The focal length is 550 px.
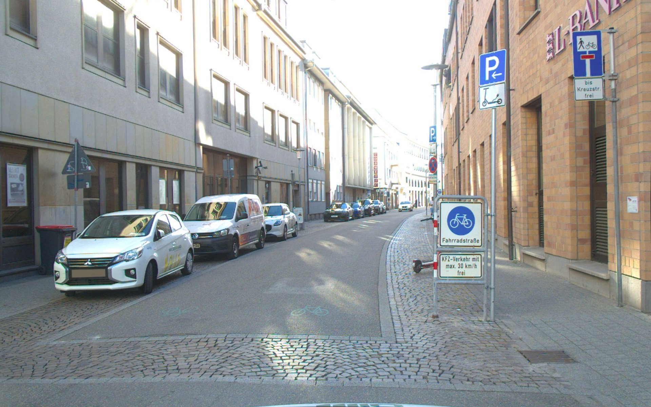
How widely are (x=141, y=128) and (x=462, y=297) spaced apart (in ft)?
41.0

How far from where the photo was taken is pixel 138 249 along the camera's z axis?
9.80 m

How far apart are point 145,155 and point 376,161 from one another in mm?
62734

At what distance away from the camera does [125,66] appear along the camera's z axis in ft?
54.4

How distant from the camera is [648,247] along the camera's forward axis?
23.9 ft

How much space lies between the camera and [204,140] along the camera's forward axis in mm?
23249

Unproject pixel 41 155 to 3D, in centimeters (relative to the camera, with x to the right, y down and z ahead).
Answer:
(-659, -96, 1248)

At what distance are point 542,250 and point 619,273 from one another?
4.04 meters

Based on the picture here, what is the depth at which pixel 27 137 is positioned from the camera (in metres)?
12.0

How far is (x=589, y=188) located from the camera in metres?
9.86

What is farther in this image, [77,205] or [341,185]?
[341,185]

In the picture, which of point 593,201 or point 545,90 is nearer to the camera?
point 593,201

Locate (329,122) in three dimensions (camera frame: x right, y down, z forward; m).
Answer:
(-0.17, -6.95, 51.77)

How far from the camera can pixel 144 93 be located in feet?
58.7

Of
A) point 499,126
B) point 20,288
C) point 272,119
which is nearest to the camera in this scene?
point 20,288

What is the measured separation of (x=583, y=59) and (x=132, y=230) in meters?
9.28

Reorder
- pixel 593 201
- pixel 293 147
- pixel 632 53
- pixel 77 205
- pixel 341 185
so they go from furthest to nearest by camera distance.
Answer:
pixel 341 185, pixel 293 147, pixel 77 205, pixel 593 201, pixel 632 53

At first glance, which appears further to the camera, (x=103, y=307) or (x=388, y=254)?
(x=388, y=254)

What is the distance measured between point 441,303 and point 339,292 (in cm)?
182

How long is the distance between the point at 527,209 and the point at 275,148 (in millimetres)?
23579

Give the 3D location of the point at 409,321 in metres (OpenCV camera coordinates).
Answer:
(1.04, 1.53, 7.29)

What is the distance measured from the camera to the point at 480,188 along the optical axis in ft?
72.5

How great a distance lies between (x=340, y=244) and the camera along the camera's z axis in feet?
61.9
